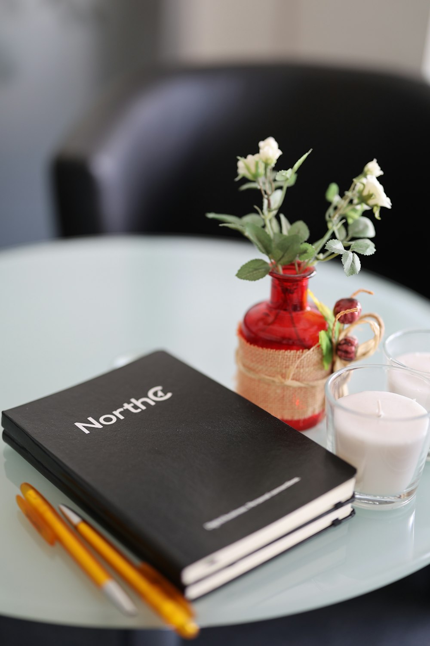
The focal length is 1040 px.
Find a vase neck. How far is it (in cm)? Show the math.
Location: (289, 289)
Edge pixels: (281, 309), (294, 267)
Apparent size = √((294 - 281)² + (309 - 267)²) = 44 px
Real size ≈ 3.3 cm
Distance from the camera = focal length · real size / apparent size = 1040 · 3.3 / 44 = 78.0 cm
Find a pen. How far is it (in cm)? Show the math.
Location: (140, 578)
Edge pixels: (59, 506), (198, 631)
Apparent size = √((198 - 59)² + (631 - 506)²) = 187 px
Real size ≈ 11.4 cm
Distance from the camera = focal length · real size / apparent size = 1040 · 11.4 / 187 = 63.4 cm
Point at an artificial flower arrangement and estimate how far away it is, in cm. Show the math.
Location: (296, 266)
Edge pixels: (288, 421), (308, 152)
Apparent size = √((308 - 288)² + (421 - 152)²) = 270 px
Real size ≈ 20.0 cm
Distance from the camera = focal length · real size / apparent size = 1040 · 20.0 / 270 = 77.0 cm
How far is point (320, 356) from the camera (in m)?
0.773
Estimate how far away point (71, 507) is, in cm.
70.5
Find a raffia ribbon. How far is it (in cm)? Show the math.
Location: (294, 373)
Edge pixels: (238, 392), (382, 337)
Apparent size = √((382 - 238)² + (392 - 337)²) = 154 px
Real size ≈ 11.5 cm
Distance from the camera = focal length · real size / apparent size = 1040 · 11.5 / 154 = 77.7 cm
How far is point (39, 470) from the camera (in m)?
0.735
